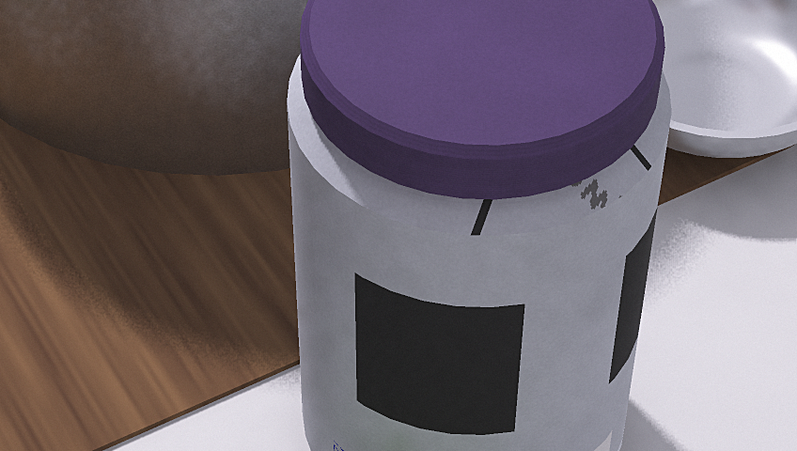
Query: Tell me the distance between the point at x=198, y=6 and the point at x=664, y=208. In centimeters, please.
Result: 14.5
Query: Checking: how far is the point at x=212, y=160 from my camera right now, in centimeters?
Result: 54.6
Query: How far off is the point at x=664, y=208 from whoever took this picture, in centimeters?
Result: 54.6
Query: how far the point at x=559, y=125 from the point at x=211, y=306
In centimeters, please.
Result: 17.1
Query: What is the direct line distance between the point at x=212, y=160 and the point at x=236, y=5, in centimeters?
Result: 5.9
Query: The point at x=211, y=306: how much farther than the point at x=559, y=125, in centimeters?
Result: 14.4
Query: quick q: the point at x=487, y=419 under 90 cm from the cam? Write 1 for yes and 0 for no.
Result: 1
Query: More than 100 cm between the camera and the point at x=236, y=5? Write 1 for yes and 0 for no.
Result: 0
